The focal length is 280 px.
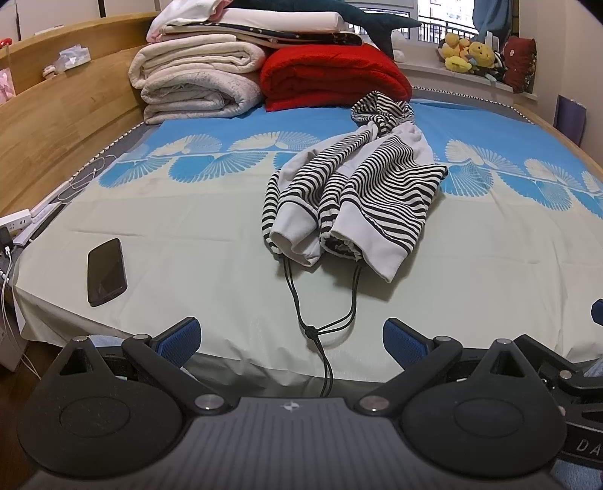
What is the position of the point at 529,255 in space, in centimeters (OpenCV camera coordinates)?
(44.5, 0.6, 38.8)

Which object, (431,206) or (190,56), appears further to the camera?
(190,56)

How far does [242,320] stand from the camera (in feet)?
1.198

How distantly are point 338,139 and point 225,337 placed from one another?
613 mm

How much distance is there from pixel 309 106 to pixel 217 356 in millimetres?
1006

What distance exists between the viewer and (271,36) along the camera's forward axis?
35.20 inches

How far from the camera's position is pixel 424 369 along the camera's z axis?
7.2 cm

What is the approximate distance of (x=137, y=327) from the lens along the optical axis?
36.0 centimetres

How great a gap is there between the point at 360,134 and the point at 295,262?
435 mm

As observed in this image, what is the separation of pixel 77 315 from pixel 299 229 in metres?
0.416

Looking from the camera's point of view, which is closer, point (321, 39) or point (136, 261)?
point (136, 261)

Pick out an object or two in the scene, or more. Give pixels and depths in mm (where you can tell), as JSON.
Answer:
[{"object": "crumpled black-and-white striped garment", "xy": [362, 196], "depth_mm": 431}, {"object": "black phone", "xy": [106, 271], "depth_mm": 440}, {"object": "red quilt", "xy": [332, 75], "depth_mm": 899}, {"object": "wooden headboard", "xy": [57, 113]}]

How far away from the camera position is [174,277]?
1.397 ft

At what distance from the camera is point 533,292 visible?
0.335 m

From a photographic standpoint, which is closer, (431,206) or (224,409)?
(224,409)

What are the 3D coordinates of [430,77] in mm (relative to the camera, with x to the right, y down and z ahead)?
(759, -970, 1192)

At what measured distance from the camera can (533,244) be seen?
1.323 ft

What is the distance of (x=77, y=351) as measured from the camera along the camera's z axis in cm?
7.1
